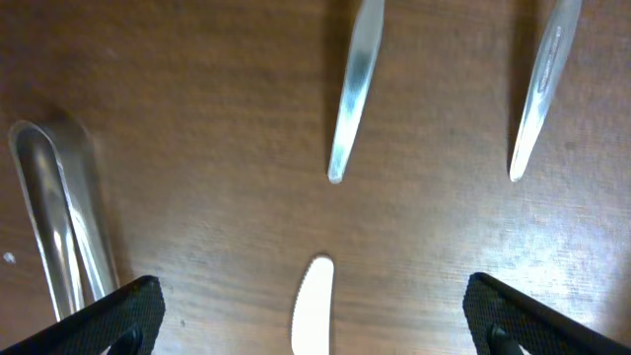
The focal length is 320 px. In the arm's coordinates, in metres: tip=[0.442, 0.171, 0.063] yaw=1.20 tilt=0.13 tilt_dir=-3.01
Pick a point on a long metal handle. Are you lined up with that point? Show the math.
Long metal handle: pixel (557, 40)
Spot straight below the gripper: (323, 198)
Offset right in the picture ≈ 0.096 m
Offset up in the picture ≈ 0.074 m
Picture right, in the arm's axes = (cos(yaw), sin(yaw)) = (cos(1.20), sin(1.20)) = (0.362, 0.932)
Picture up, in the arm's axes = (-sin(yaw), cos(yaw)) = (-0.932, 0.362)
Move = offset right × picture right + offset up × picture up = 0.096 × (0.362, 0.932) + 0.074 × (-0.932, 0.362) = (-0.034, 0.116) m
Goal = tip + move = (0.442, 0.171) + (-0.034, 0.116) = (0.408, 0.287) m
Length of the move = √((-0.034)² + 0.116²) = 0.121 m
Lined up (within 0.02 m)? 0.121 ≥ 0.02, so no
